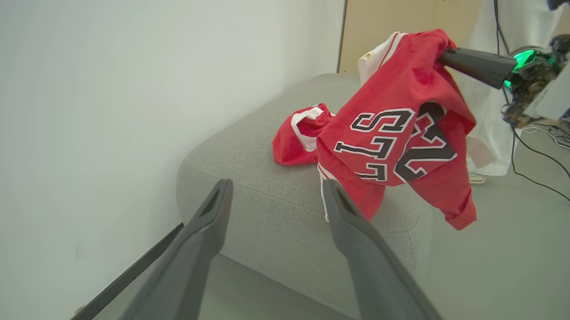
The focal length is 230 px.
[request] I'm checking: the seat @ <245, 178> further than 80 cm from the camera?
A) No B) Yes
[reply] A)
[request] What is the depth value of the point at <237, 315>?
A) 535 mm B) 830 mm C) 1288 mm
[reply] A)
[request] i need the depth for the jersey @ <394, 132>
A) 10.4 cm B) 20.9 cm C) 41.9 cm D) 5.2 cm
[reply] B)
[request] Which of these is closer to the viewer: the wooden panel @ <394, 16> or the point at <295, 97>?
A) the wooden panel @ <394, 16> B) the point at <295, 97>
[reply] B)
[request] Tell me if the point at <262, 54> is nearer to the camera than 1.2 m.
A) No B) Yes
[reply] B)
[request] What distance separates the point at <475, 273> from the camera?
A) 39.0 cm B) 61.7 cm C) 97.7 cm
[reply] B)
